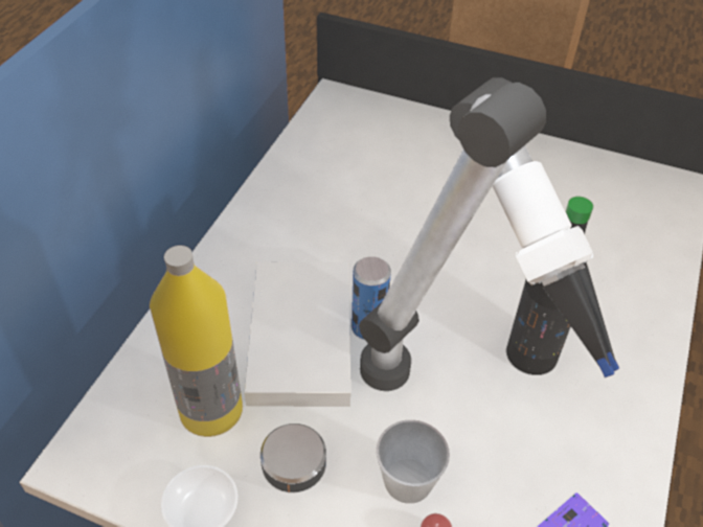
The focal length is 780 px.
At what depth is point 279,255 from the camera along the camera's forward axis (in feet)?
4.158

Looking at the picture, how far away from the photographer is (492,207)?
1.354 m

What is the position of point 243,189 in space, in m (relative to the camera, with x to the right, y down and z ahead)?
(-0.191, -0.130, 1.372)

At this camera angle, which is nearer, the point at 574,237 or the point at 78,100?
the point at 574,237

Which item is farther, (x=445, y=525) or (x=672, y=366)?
(x=672, y=366)

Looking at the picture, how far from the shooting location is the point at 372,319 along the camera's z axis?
39.62 inches

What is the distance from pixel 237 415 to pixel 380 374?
20.1cm

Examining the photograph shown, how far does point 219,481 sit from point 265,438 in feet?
0.256

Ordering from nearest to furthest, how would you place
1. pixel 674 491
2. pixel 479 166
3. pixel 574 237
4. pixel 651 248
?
pixel 479 166 → pixel 574 237 → pixel 651 248 → pixel 674 491

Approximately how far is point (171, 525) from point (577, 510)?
504 mm

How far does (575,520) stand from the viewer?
975 millimetres

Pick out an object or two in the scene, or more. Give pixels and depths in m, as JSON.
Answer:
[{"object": "cup", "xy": [411, 459], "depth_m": 1.022}, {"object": "can", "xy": [293, 458], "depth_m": 0.985}, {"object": "box", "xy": [299, 336], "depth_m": 1.114}]

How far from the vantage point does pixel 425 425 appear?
0.977 metres

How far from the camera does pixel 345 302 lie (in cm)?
115.7

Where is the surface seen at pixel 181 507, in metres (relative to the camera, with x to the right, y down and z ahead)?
(-0.213, 0.305, 0.970)

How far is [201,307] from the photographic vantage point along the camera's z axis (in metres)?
0.868

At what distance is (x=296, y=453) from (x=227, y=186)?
703 mm

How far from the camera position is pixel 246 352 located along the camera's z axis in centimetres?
113.6
